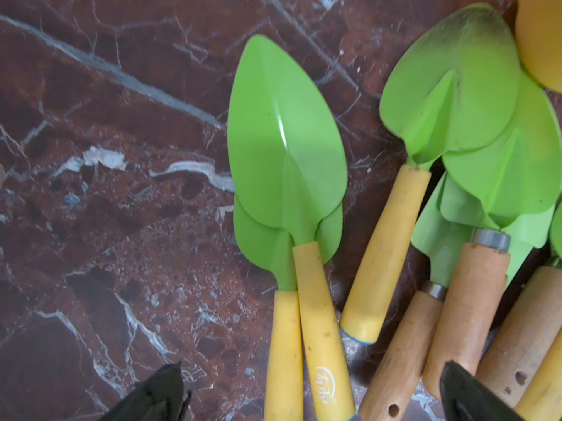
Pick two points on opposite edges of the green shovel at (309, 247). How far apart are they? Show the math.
Physical size ≈ 21.1 cm
Endpoints: (255, 36), (353, 414)
Apparent size = √((353 - 255)² + (414 - 36)²) = 390 px
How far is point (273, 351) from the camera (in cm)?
16.0
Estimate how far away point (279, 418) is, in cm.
15.0
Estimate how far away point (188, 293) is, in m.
0.185
